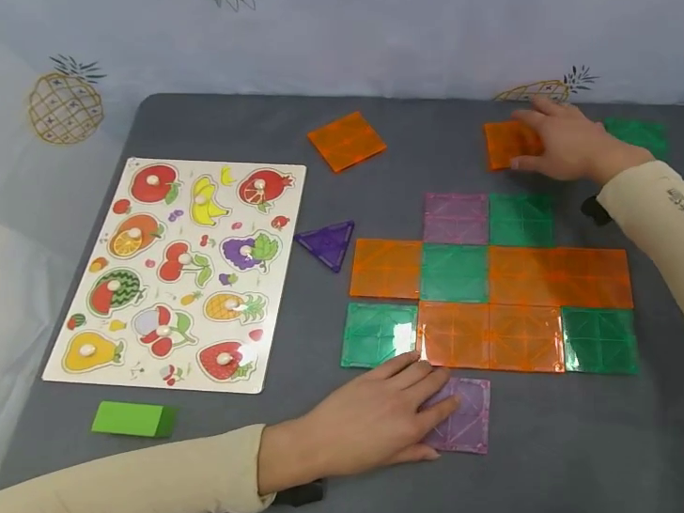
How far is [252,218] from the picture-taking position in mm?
532

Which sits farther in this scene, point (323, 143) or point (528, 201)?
point (323, 143)

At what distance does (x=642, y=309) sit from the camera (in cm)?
41.1

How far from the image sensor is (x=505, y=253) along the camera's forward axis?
0.466 meters

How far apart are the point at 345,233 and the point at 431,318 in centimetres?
14.8

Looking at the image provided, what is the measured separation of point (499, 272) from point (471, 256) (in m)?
0.038

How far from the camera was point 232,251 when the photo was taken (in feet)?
1.700

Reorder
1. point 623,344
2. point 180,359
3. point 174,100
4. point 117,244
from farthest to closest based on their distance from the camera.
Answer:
point 174,100 → point 117,244 → point 180,359 → point 623,344

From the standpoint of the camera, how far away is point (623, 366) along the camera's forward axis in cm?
39.4

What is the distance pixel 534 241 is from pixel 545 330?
0.115 m

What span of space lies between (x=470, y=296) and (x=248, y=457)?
0.862 feet

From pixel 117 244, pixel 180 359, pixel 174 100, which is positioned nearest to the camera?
pixel 180 359

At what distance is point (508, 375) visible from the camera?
409 millimetres

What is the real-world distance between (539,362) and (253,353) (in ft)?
0.958

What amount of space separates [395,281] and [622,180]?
244 mm

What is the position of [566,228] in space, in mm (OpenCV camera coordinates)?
(256, -37, 463)

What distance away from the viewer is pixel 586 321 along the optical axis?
416 millimetres

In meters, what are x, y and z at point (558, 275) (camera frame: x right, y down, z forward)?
(0.235, 0.023, 0.442)

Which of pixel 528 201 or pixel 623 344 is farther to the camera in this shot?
pixel 528 201

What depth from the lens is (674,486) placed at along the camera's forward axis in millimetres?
347

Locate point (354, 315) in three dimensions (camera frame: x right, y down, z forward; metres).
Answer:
(0.014, 0.070, 0.458)

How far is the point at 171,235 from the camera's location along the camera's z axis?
53.9cm
